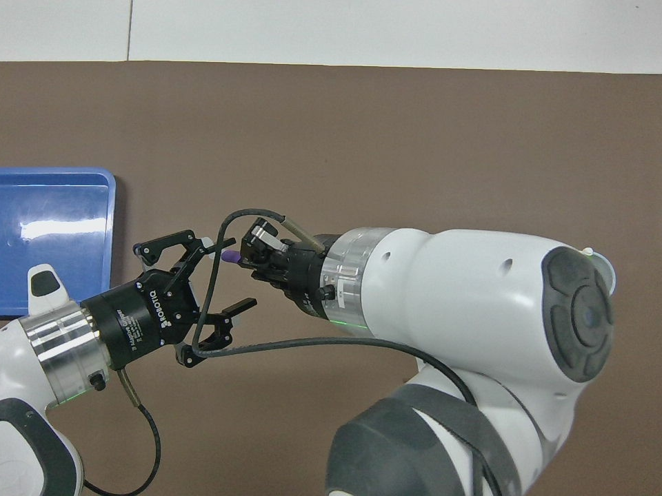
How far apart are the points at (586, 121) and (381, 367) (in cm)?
62.4
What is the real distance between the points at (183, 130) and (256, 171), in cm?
16.7
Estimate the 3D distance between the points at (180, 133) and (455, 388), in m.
0.783
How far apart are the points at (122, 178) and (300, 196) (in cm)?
33.8
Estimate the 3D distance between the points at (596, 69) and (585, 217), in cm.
30.3
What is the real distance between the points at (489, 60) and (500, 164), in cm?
21.4
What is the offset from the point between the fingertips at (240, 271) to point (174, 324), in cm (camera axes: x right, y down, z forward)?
-5.9, 5.4, -6.2
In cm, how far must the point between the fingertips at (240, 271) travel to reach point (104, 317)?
16.5
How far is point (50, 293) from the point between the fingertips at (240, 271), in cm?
19.7
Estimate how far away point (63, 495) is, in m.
0.374
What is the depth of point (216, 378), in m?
0.847
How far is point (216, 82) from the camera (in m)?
0.928
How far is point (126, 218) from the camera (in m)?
0.883
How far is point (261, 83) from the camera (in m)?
0.929
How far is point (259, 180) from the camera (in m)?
0.896
